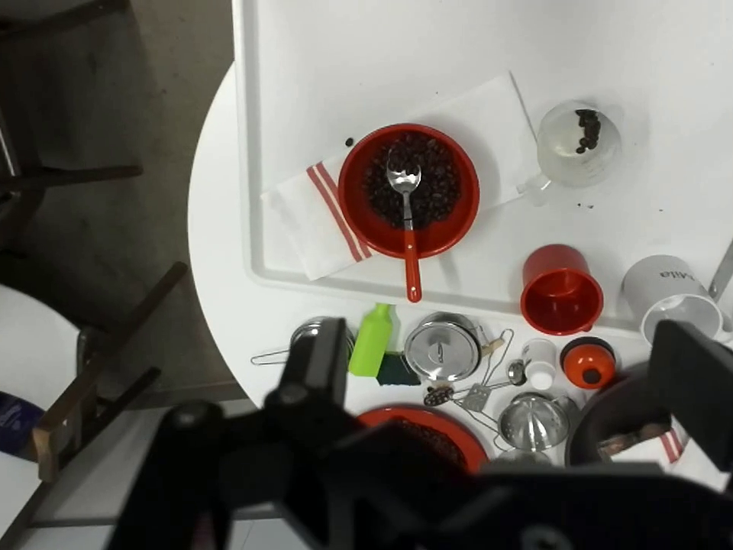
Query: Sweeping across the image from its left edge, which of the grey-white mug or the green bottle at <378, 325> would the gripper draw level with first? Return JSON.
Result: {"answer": "the green bottle"}
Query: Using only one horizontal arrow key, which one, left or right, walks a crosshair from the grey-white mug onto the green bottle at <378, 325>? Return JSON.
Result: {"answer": "left"}
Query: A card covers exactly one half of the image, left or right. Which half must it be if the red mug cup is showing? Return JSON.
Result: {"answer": "left"}
